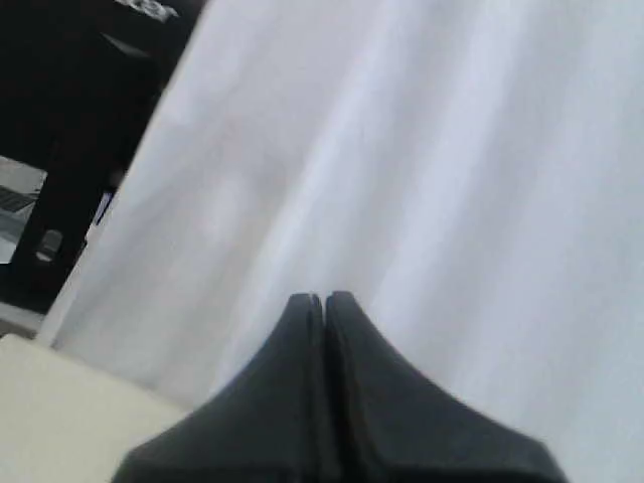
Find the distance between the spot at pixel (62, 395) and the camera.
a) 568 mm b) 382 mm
a

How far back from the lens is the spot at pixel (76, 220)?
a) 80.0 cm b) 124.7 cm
a

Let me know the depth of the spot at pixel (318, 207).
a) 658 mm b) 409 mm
a

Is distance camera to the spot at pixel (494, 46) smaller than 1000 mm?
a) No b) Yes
b

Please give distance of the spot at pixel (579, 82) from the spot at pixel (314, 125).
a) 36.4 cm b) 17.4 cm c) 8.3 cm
a

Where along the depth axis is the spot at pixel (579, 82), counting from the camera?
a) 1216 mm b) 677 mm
b

